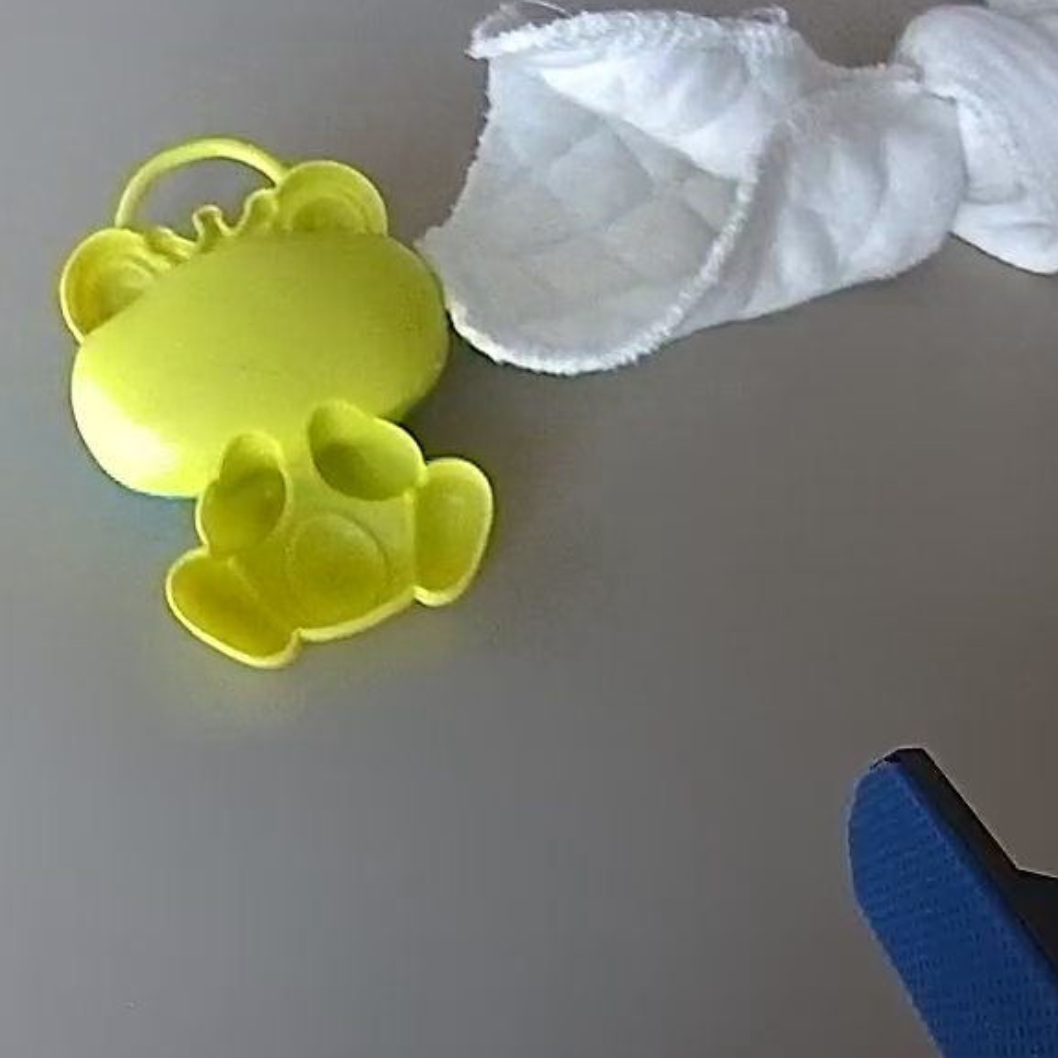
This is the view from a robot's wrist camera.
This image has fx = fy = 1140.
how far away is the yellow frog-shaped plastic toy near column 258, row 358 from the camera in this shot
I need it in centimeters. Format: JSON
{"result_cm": 15.1}
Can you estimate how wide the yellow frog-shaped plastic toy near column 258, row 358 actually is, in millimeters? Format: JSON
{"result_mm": 52}
